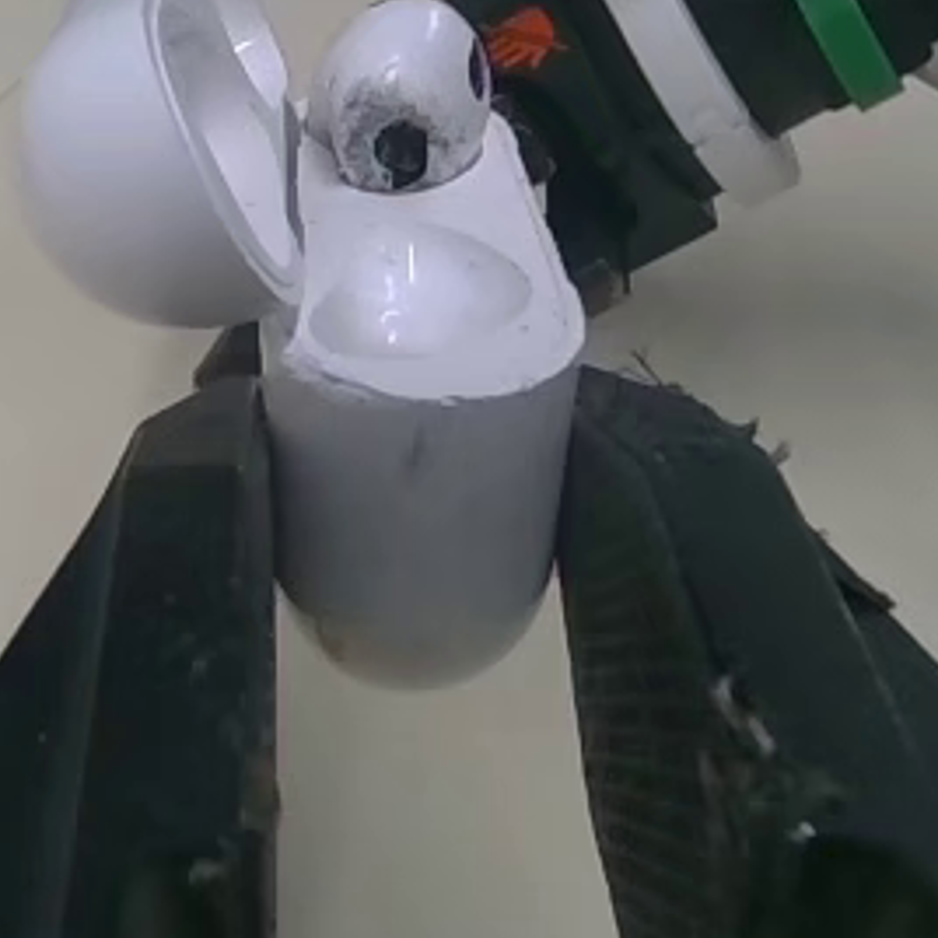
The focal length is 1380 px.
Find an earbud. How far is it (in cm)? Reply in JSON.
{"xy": [397, 103], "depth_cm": 9.6}
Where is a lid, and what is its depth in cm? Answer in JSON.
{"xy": [155, 120], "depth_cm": 8.8}
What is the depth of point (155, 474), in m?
0.080
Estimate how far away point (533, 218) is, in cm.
9.5
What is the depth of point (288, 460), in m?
0.086
